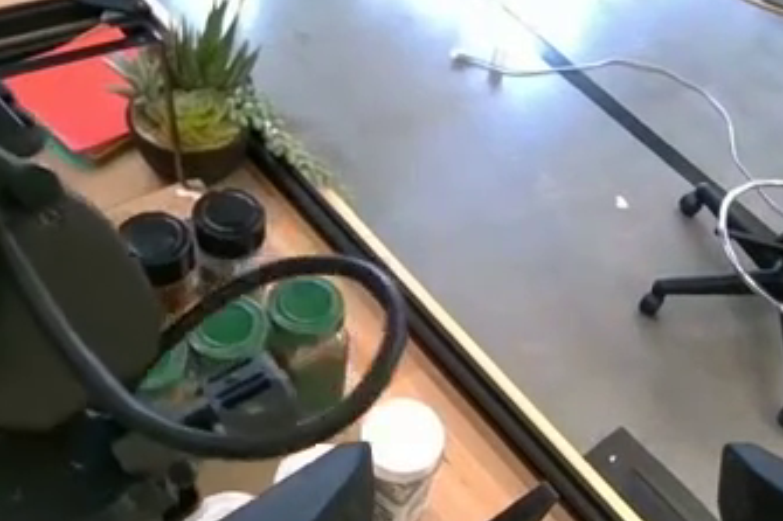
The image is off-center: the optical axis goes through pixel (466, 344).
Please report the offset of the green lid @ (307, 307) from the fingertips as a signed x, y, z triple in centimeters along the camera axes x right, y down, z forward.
(-11.1, -3.9, 33.1)
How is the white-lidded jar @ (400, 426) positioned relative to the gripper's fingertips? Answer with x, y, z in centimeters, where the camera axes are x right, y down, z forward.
(-5.3, 2.6, 29.8)
